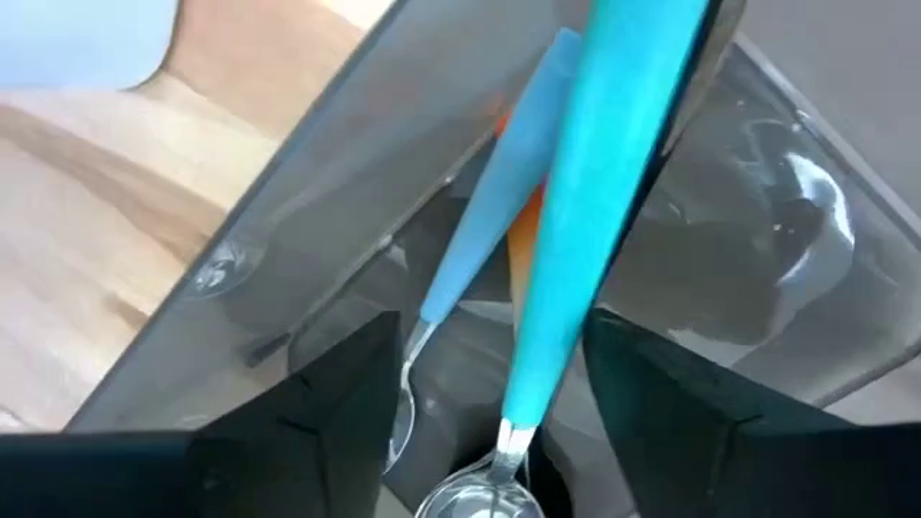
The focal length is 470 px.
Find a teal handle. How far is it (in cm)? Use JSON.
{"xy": [515, 170], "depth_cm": 12.2}
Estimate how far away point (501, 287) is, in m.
0.142
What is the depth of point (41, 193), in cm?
17.9
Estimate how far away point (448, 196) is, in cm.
14.1
